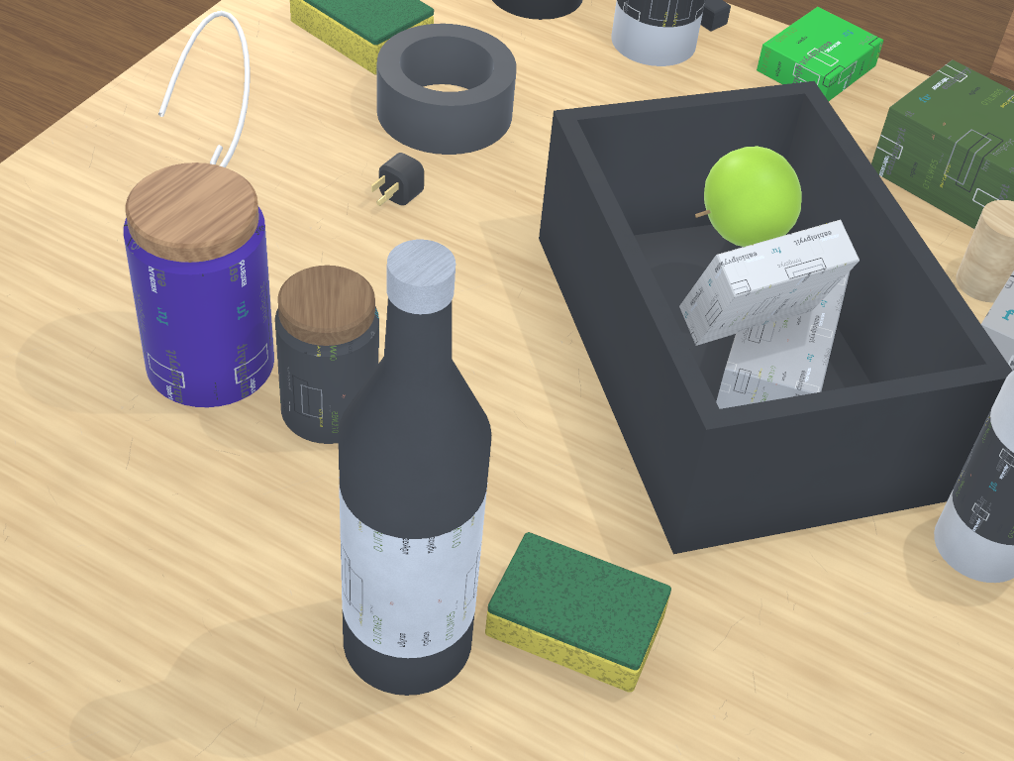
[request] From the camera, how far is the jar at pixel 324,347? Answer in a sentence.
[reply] The camera is 878 mm from the jar at pixel 324,347.
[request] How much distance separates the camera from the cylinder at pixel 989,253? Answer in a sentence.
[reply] The cylinder at pixel 989,253 sits about 1054 mm away.
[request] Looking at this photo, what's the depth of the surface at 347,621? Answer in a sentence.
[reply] It's 806 mm away.
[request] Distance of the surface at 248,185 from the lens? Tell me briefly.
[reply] 892 mm, roughly.
